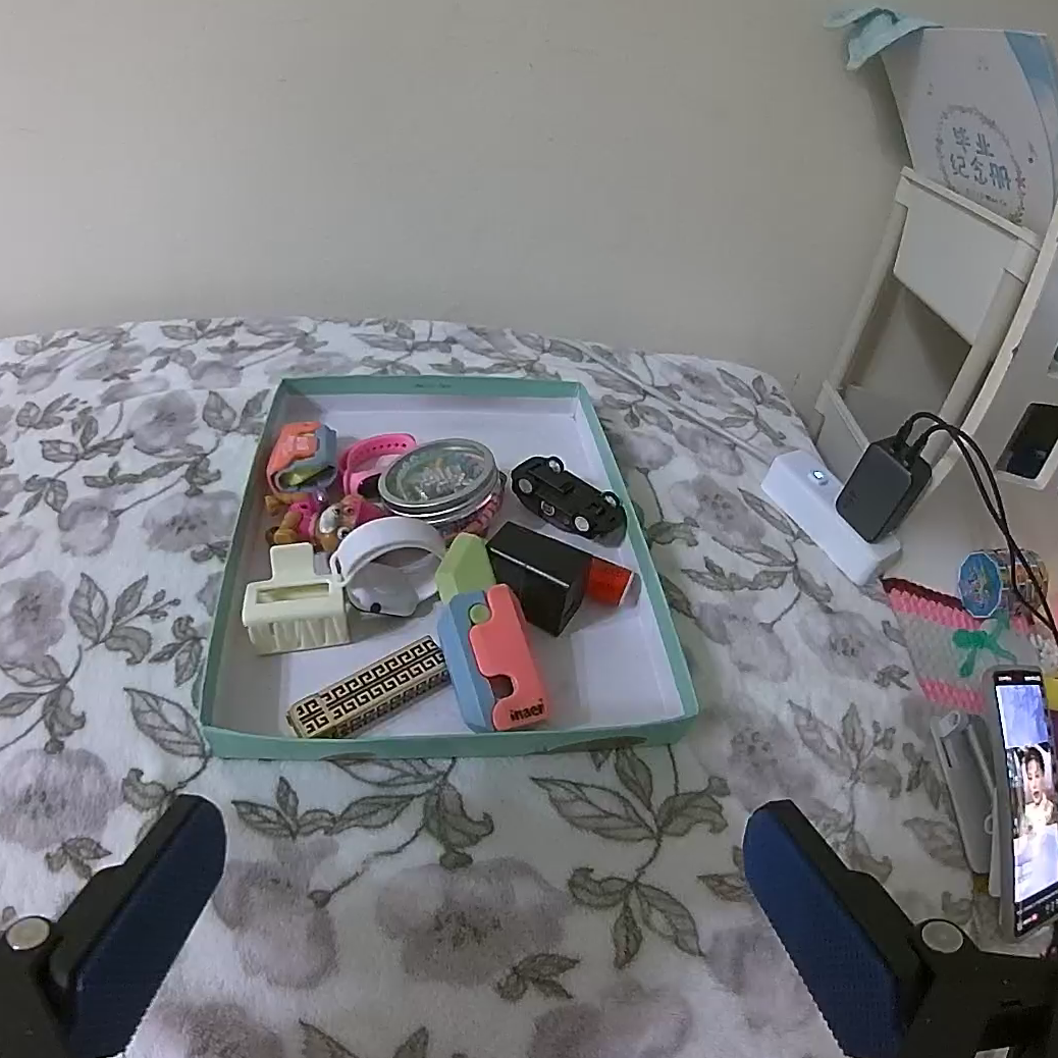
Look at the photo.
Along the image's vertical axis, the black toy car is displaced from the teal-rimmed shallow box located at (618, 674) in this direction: up.
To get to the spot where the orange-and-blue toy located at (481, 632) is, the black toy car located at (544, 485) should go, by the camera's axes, 4 cm to the left, 9 cm down and 9 cm back.
